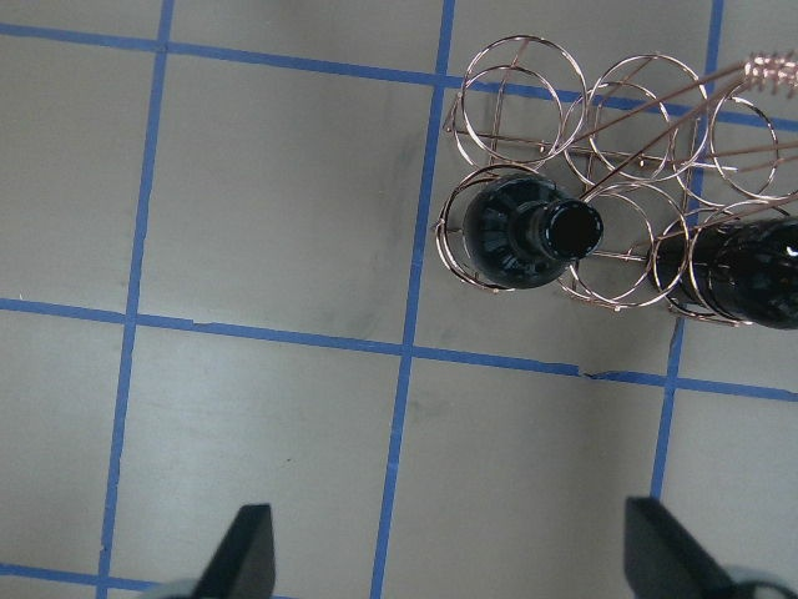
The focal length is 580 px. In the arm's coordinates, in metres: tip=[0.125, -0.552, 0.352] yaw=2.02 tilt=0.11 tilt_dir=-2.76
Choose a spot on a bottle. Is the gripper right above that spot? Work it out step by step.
Bottle: at (525, 230)
Spot straight below the gripper: (414, 372)
Gap right in the picture ≈ 0.056 m
Gap up in the picture ≈ 0.097 m
Picture right, in the arm's axes = (cos(yaw), sin(yaw)) = (cos(2.02), sin(2.02)) = (-0.434, 0.901)
Picture up, in the arm's axes = (-sin(yaw), cos(yaw)) = (-0.901, -0.434)
Move = gap right × picture right + gap up × picture up = 0.056 × (-0.434, 0.901) + 0.097 × (-0.901, -0.434) = (-0.112, 0.008) m
Goal = tip + move = (0.125, -0.552) + (-0.112, 0.008) = (0.013, -0.544) m
Length of the move = √((-0.112)² + 0.008²) = 0.112 m
Lined up (within 0.02 m)? 0.112 ≥ 0.02, so no
